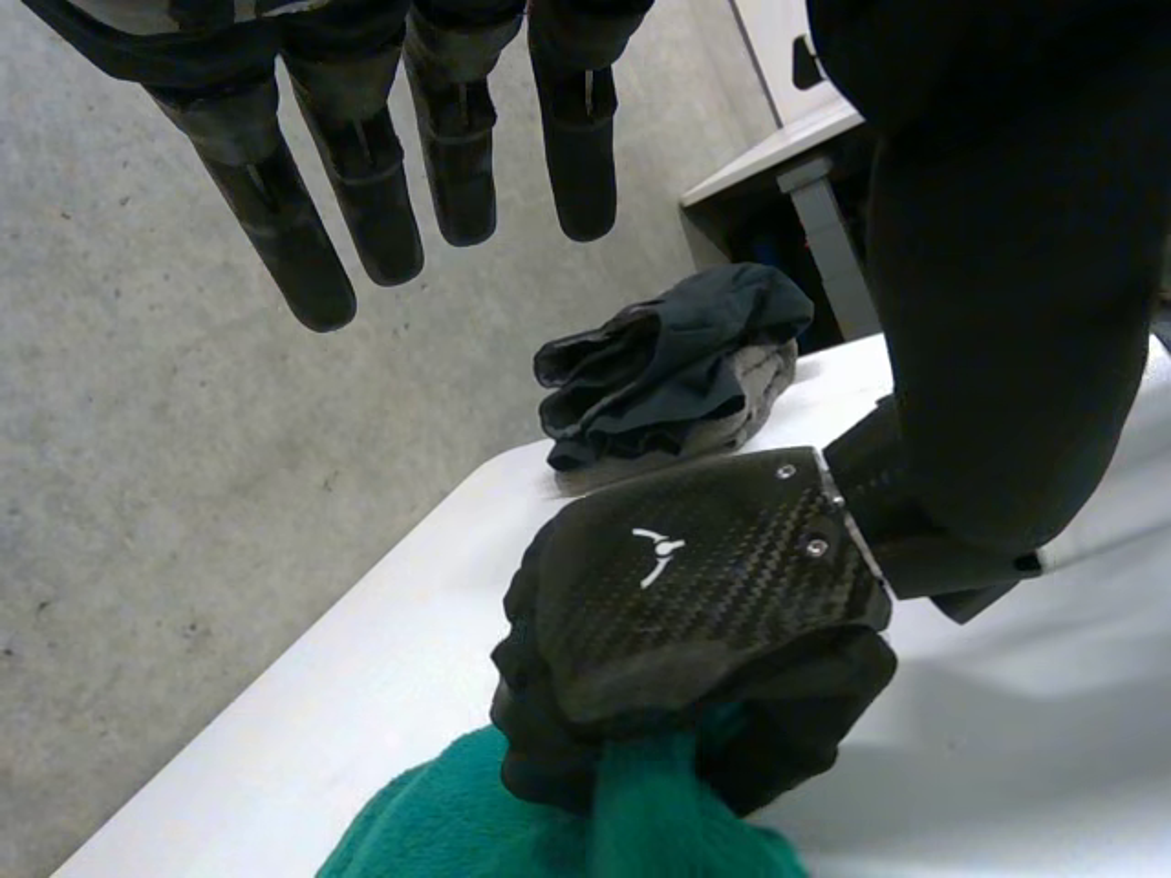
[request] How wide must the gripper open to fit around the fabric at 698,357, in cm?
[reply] 13 centimetres
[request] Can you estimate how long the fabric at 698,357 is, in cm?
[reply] 23 centimetres
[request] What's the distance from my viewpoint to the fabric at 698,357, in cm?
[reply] 57 centimetres
